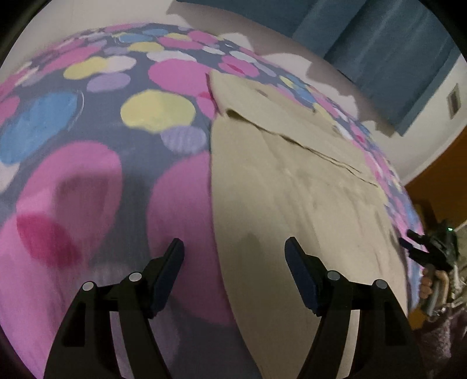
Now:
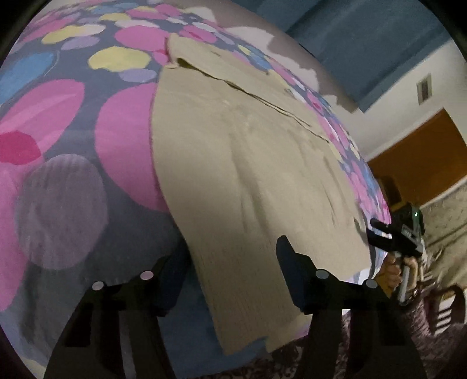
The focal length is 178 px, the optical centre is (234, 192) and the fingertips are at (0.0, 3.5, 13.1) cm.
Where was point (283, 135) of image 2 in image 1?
[341, 198]
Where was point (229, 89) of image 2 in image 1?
[285, 147]
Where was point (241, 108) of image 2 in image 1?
[302, 175]
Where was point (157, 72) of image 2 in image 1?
[206, 132]
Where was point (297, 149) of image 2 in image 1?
[353, 213]
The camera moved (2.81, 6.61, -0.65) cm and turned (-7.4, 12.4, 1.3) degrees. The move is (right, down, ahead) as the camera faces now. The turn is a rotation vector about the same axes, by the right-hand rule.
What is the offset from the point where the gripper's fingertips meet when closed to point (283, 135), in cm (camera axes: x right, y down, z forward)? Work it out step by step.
In image 1: (341, 198)
Lens distortion: too large to triangulate
Estimated depth: about 27.0 cm
Right of the camera: about 8.0 cm
Down from the camera: about -9.4 cm
Offset = (right, down, depth) - fingertips = (8.0, -9.4, 27.0) - (0.0, 3.5, 13.1) = (8.0, -12.9, 13.9) cm
If I closed now, would that point be between the fingertips? no
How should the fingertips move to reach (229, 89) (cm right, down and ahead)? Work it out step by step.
In image 1: (285, 147)
Lens distortion: too large to triangulate
Estimated depth: about 25.0 cm
Right of the camera: about -0.8 cm
Down from the camera: about -16.4 cm
Offset = (right, down, depth) - fingertips = (-0.8, -16.4, 25.0) - (0.0, 3.5, 13.1) = (-0.8, -19.9, 11.9) cm
If I closed now, would that point be between the fingertips? no
